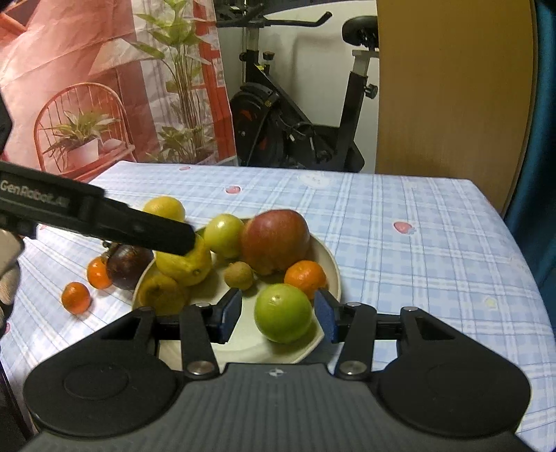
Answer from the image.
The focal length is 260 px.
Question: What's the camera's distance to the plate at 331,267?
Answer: ~22.6 centimeters.

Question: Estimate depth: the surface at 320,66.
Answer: ~110.7 centimeters.

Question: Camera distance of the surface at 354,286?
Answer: ~23.8 centimeters.

